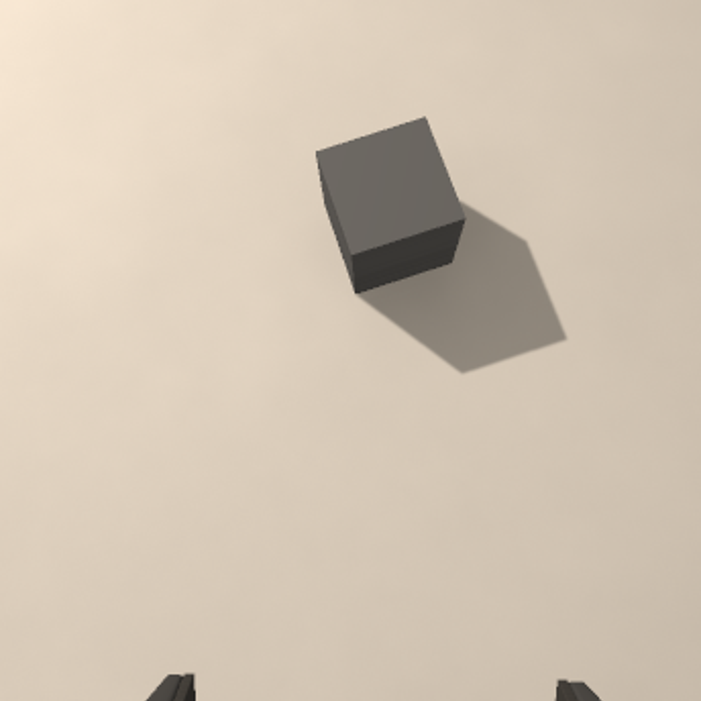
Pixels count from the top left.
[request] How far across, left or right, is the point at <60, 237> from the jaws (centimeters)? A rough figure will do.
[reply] left: 12cm
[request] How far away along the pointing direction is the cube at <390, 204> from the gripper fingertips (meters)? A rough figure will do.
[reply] about 0.12m
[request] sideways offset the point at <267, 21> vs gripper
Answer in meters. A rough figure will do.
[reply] left: 0.04m
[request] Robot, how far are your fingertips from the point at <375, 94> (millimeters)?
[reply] about 223mm
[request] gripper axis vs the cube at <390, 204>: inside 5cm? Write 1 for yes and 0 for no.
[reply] 0
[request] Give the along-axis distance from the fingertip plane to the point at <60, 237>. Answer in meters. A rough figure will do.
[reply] about 0.16m
